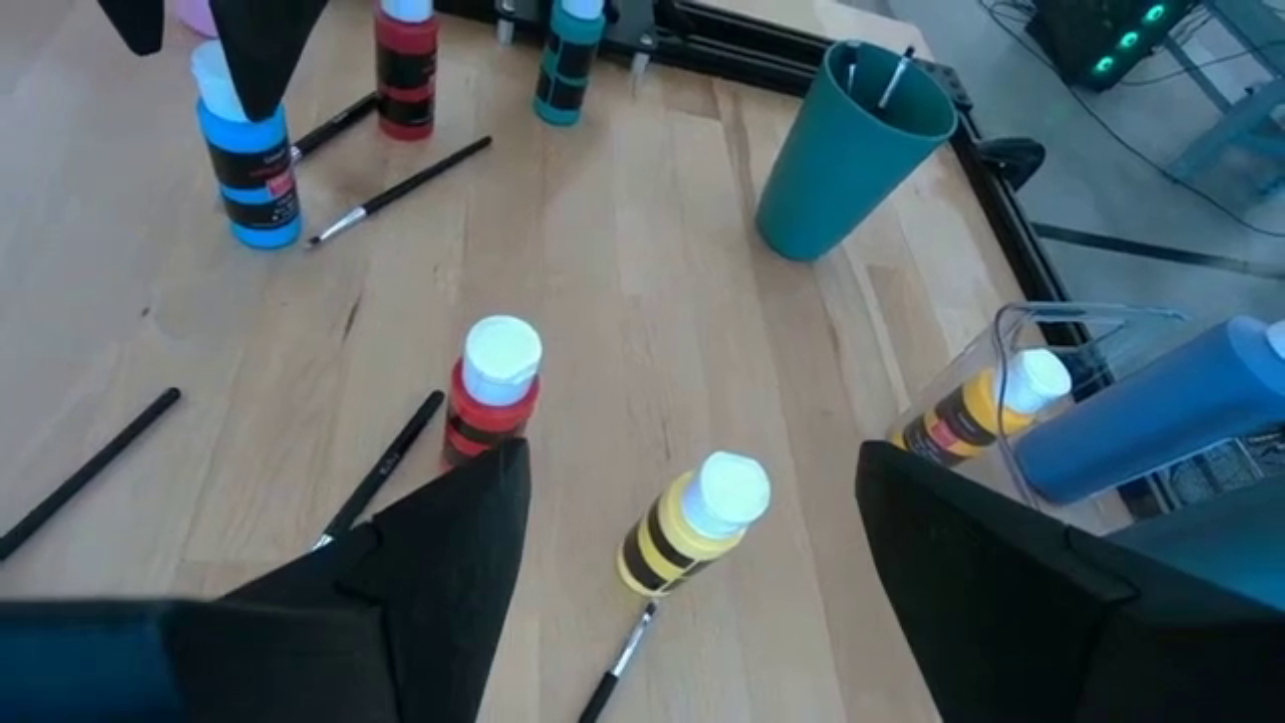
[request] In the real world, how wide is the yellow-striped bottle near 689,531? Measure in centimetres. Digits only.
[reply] 3.1
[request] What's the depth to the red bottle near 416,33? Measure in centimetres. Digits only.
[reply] 35.3
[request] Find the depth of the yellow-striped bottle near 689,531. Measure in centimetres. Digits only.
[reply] 24.0
